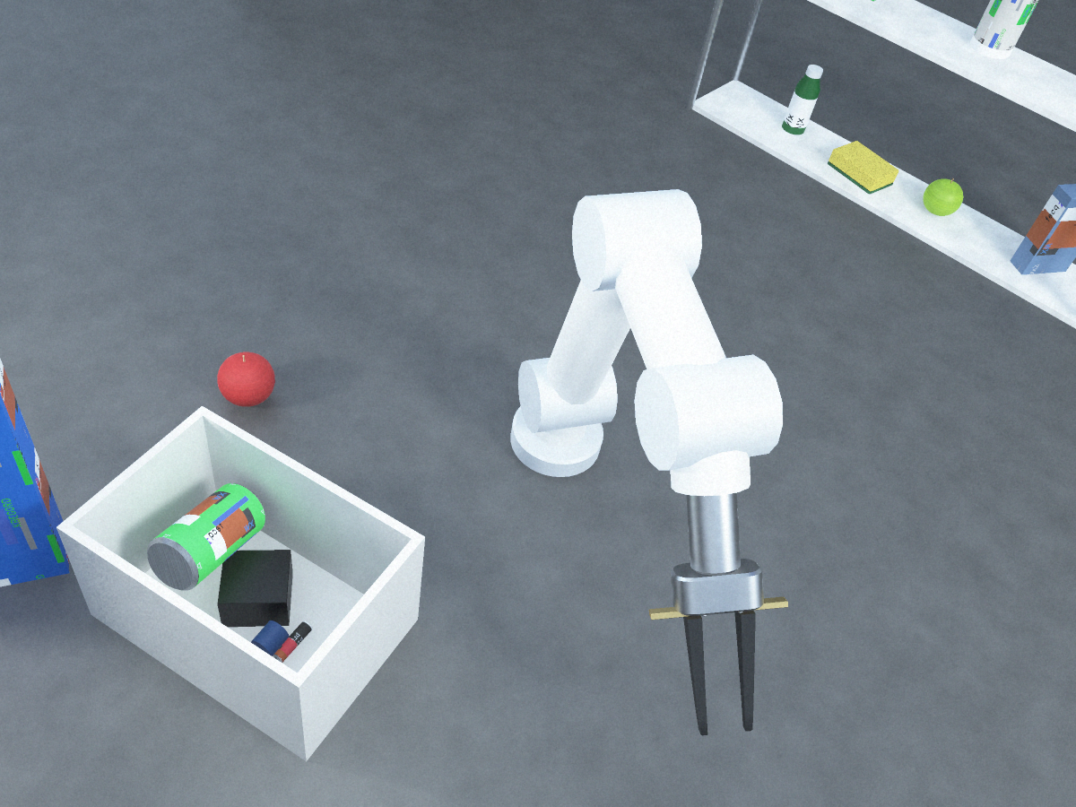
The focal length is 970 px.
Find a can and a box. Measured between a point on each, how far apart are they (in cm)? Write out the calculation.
Can: pixel (205, 536), depth ≈ 102.4 cm
Box: pixel (255, 588), depth ≈ 106.9 cm
Difference in the image plane ≈ 7.5 cm
Depth difference = 106.9 − 102.4 = 4.5 cm
Distance = √(difference in the image plane² + depth difference²) = √(7.5² + 4.5²) = 8.7 cm
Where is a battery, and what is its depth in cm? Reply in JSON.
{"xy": [293, 641], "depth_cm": 107.4}
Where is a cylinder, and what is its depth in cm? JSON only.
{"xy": [271, 637], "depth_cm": 105.1}
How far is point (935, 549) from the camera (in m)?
1.31
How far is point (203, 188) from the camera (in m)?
1.60
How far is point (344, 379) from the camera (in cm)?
136.5
